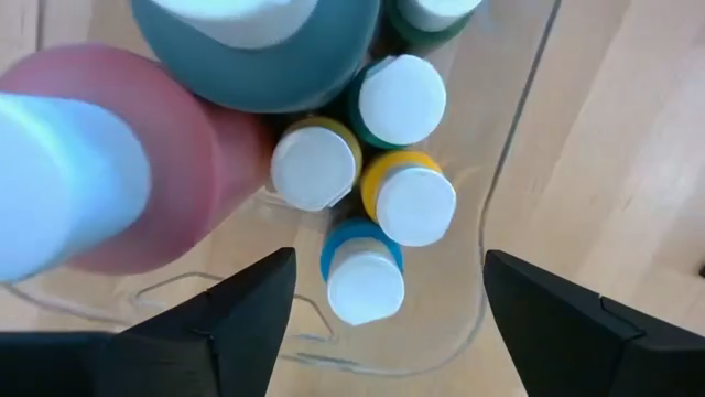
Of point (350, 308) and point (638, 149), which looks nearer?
point (350, 308)

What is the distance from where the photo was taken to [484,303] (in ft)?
0.790

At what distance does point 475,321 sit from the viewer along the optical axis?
0.244 meters

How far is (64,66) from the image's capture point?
0.067m

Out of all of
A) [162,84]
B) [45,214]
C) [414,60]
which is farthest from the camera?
[414,60]

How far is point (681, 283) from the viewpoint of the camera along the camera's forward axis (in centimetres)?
24.6

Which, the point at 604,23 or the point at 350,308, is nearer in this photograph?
the point at 350,308

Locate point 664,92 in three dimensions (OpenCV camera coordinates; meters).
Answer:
(0.188, -0.067, 0.215)

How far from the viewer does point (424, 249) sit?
230mm

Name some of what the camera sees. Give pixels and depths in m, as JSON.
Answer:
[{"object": "blue bottle", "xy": [361, 274], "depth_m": 0.119}]

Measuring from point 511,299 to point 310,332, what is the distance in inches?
6.94

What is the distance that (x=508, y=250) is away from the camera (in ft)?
0.766

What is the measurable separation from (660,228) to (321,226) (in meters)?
0.225

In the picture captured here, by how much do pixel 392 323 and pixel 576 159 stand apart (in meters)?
0.158

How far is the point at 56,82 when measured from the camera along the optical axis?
0.066 m

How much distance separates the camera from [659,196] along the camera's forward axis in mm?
230

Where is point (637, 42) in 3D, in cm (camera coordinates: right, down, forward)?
(16.6, -9.4, 20.8)

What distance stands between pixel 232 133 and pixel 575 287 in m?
0.087
